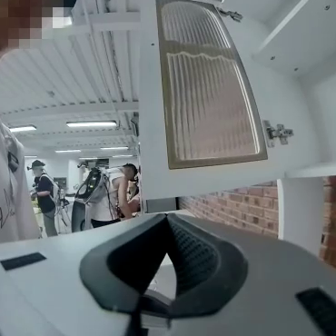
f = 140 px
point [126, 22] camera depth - 0.862 m
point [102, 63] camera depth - 1.525 m
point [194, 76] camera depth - 0.242 m
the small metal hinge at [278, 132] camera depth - 0.261 m
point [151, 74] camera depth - 0.229 m
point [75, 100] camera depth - 2.365 m
